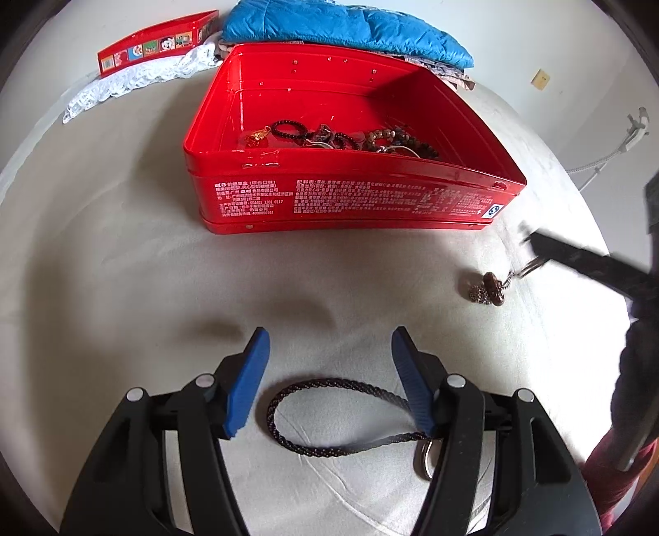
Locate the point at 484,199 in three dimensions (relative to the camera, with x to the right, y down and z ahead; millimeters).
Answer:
(118, -55, 164)

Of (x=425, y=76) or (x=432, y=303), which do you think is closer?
(x=432, y=303)

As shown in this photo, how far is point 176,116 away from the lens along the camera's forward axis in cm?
20.5

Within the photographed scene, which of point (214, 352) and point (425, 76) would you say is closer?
point (214, 352)

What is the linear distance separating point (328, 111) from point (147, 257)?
23.7 cm

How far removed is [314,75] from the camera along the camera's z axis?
0.25 meters

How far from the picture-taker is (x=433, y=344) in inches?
5.98

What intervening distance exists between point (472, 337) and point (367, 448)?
4.18 inches

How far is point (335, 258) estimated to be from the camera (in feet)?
0.54

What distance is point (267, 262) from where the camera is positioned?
15.4cm

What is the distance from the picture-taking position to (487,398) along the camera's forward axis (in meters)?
0.07

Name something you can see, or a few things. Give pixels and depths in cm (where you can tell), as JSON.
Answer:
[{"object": "open red tin", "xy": [350, 198], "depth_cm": 14.6}, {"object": "folded blue cloth", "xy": [341, 24]}, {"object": "dark braided cord", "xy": [329, 383]}]

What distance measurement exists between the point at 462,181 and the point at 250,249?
14.5cm

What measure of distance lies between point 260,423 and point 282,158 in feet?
0.44

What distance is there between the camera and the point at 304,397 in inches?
4.90

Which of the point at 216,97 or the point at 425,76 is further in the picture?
the point at 425,76

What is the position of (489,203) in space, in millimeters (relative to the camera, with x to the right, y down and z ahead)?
(127, -55, 169)

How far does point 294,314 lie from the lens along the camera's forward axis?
14.3 centimetres
